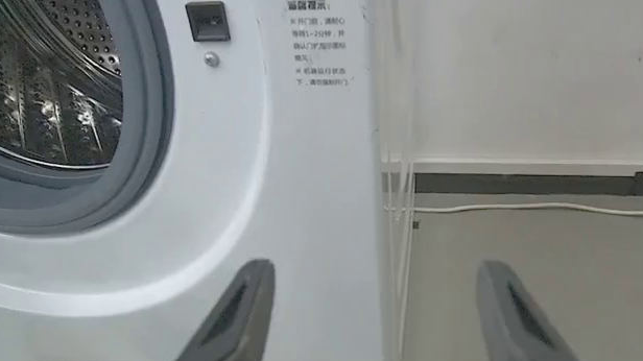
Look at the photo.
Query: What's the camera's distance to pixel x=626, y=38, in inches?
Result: 29.2 inches
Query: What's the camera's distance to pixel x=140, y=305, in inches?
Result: 17.4 inches
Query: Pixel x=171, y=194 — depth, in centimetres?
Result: 39.1 centimetres
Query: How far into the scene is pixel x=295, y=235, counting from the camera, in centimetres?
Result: 36.1 centimetres
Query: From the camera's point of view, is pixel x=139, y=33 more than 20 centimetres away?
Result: yes
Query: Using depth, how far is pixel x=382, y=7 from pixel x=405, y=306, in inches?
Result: 19.8 inches
